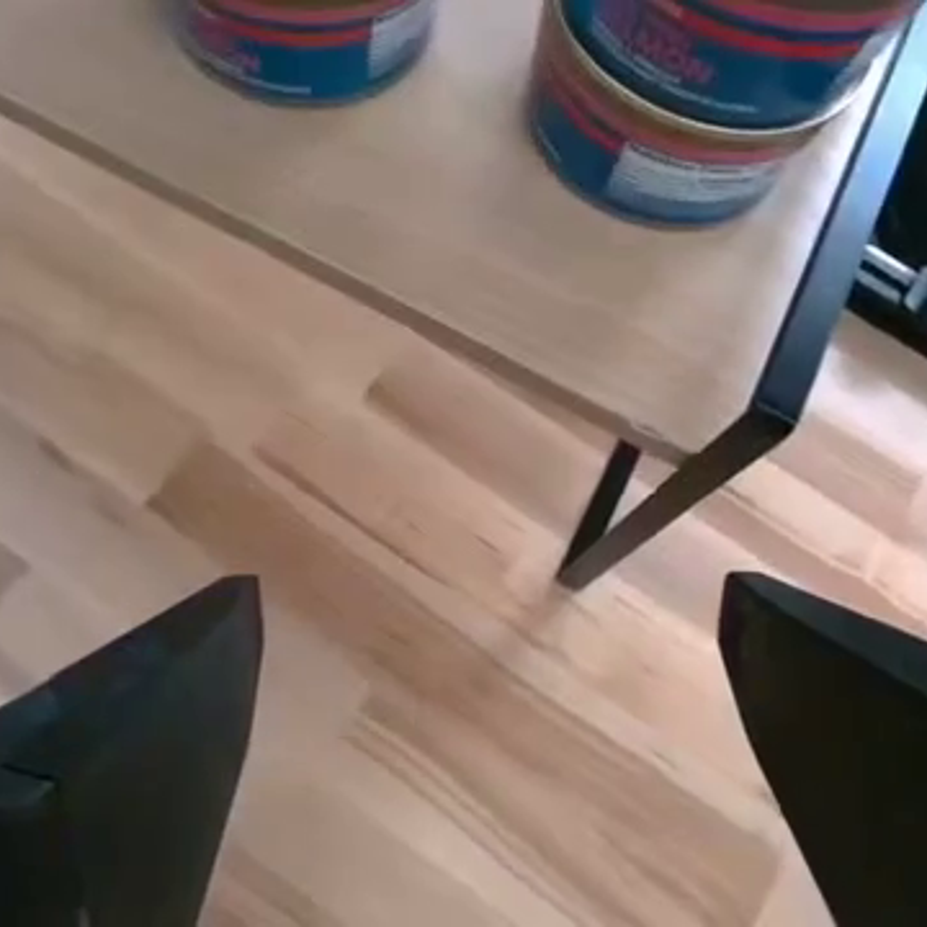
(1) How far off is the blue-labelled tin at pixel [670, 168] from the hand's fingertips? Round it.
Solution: 15 centimeters
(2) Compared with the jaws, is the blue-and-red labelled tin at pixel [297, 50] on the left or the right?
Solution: left
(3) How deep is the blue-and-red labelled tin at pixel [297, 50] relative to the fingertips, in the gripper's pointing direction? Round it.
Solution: 15 centimeters
